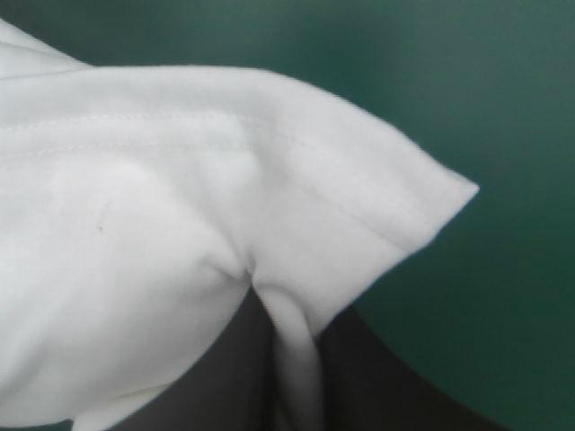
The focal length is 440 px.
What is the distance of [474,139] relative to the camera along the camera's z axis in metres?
0.143

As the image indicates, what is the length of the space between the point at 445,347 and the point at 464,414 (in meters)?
0.115

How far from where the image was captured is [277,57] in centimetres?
14.2

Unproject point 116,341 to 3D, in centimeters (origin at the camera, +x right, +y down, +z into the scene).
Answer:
(-4.3, 3.7, 11.3)

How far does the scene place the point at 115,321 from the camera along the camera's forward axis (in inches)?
4.42

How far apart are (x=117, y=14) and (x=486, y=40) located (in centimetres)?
11.5

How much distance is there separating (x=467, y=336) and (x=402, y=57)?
0.104 metres

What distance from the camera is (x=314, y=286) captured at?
96mm

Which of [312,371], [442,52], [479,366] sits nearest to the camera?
[312,371]

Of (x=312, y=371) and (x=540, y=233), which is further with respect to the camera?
(x=540, y=233)

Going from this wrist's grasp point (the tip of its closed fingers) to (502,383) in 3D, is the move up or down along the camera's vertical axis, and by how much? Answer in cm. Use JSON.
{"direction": "down", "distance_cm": 4.0}

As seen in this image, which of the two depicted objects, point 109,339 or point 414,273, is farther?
point 414,273

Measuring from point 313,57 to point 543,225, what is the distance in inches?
3.71

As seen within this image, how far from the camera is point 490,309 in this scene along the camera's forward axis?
0.529 ft

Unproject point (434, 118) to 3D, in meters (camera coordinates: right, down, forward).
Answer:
(0.047, -0.024, 0.142)

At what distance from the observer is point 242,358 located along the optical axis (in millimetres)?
80

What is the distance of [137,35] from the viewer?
0.145 m

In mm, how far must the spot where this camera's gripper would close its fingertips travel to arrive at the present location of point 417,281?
61

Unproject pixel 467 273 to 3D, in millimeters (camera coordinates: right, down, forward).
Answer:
(64, 28, 158)

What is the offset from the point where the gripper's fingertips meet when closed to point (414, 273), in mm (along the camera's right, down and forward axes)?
(45, -4, 38)

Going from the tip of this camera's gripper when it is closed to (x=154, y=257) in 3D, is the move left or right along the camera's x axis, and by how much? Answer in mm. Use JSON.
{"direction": "left", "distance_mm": 34}

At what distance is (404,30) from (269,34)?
0.041 metres

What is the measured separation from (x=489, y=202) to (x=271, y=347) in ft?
0.311

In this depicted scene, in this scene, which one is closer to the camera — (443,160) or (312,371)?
(312,371)

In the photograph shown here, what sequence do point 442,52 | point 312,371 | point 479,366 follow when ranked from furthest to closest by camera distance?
point 479,366
point 442,52
point 312,371

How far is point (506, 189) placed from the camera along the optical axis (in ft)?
0.482

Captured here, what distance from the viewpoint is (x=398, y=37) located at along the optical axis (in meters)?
0.136
